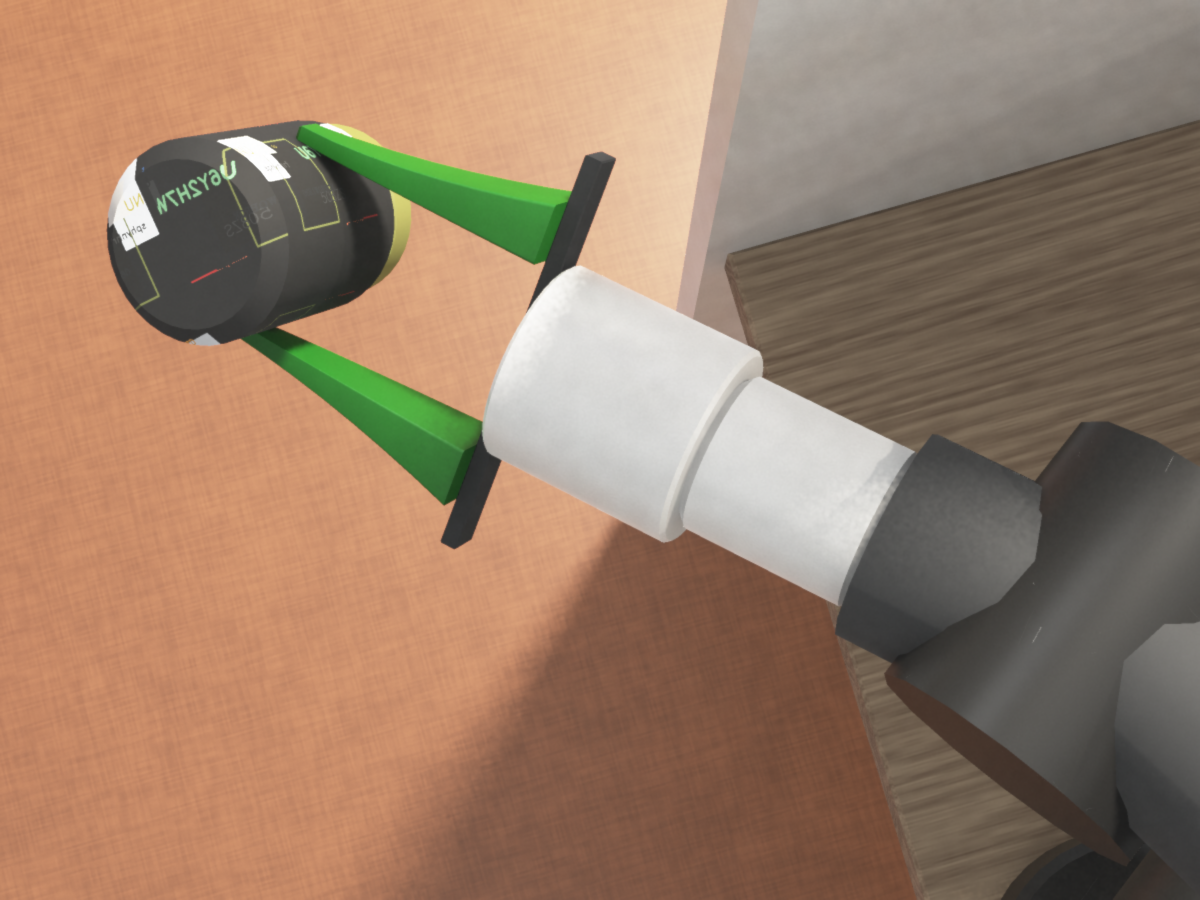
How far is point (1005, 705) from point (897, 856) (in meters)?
1.12

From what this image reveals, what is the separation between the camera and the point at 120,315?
1743 millimetres

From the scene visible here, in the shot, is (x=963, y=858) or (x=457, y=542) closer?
(x=457, y=542)

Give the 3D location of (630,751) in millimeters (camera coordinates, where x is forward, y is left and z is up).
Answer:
(1694, -24, -233)

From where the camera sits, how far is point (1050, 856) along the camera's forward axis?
2.862 ft

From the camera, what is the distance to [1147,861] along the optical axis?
78.4 centimetres

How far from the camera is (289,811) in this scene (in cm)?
168.8

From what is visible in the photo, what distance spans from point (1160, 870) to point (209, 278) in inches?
15.30

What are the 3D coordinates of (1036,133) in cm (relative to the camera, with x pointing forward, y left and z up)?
(87.5, -17.4, 12.6)

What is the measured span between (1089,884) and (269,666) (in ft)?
3.14

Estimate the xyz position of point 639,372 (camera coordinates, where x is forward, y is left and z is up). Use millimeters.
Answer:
(644, -12, 23)

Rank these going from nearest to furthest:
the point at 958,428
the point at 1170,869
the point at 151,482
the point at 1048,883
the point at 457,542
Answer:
1. the point at 457,542
2. the point at 1170,869
3. the point at 1048,883
4. the point at 958,428
5. the point at 151,482

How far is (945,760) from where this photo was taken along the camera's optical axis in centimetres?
89.9

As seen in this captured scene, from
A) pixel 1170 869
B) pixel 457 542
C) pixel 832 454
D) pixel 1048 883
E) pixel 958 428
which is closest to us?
pixel 832 454

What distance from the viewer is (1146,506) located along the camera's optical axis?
60.4 cm

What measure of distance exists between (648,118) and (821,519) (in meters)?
1.17

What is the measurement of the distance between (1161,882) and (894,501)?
22.8 centimetres

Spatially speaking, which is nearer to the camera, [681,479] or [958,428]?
[681,479]

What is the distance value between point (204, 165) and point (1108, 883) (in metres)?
0.45

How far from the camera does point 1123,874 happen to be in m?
0.86

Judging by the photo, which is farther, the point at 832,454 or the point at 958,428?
the point at 958,428

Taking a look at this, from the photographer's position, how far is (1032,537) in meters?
0.62

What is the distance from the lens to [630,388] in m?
0.64
